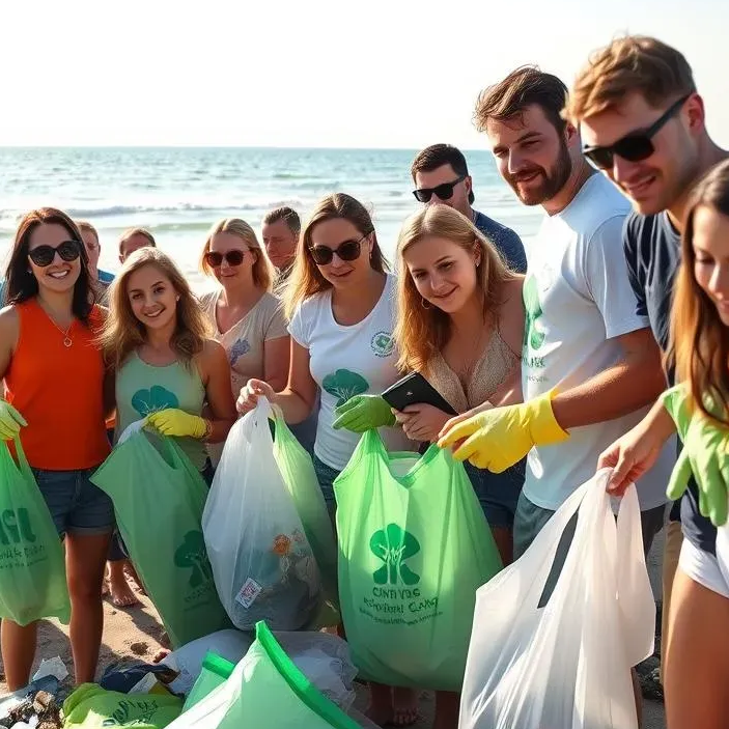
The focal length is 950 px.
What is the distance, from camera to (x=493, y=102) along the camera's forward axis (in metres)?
2.37

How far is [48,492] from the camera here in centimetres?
306

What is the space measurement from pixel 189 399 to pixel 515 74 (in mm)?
1466

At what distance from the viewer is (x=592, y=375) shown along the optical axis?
223cm

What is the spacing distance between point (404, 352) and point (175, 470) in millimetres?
861

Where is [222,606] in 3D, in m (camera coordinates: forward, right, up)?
(3.10, -0.47, -0.80)

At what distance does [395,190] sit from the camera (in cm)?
3321

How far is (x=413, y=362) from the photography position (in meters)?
2.71

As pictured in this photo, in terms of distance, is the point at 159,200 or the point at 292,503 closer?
the point at 292,503

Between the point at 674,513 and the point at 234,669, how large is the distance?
1067mm

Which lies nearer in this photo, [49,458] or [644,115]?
[644,115]

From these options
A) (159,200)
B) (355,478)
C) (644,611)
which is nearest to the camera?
(644,611)

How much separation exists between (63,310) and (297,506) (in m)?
1.01

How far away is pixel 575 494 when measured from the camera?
6.91ft

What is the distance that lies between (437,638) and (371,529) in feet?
1.09

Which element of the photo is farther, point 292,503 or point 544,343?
point 292,503

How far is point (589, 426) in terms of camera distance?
7.52 ft

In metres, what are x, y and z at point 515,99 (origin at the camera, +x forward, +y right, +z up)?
(2.32, 0.36, 0.64)

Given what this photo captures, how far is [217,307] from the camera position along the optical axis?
12.2 ft

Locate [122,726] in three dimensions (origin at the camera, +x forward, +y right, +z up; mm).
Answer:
(2514, -651, -975)

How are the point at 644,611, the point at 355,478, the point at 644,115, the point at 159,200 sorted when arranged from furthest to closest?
1. the point at 159,200
2. the point at 355,478
3. the point at 644,611
4. the point at 644,115

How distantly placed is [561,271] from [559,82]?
49 centimetres

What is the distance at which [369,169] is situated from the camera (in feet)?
149
